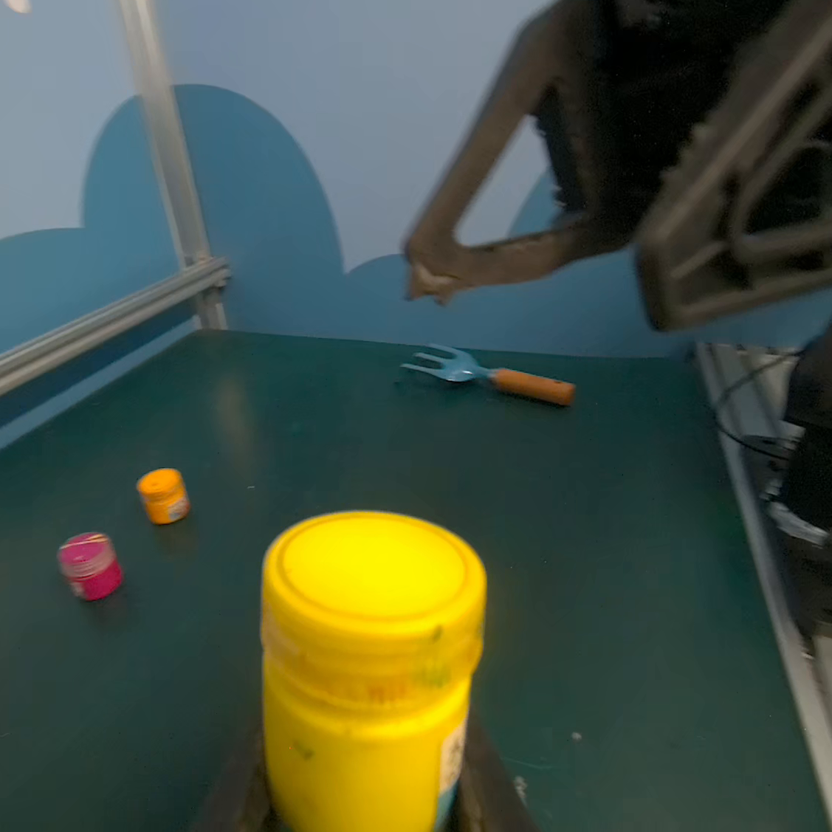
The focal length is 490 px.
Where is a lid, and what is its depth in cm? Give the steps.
Position in the image: (372, 576)
Edges: (263, 603), (484, 603)
Size in pixels = 484 − 263 = 221 px
True size ≈ 2.9 cm
Distance = focal length × true size ÷ size in pixels = 490 × 2.9 ÷ 221 = 6.4 cm
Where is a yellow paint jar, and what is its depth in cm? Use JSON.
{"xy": [372, 669], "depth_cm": 6.0}
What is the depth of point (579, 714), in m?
0.26
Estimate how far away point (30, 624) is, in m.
0.34
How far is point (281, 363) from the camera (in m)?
0.64
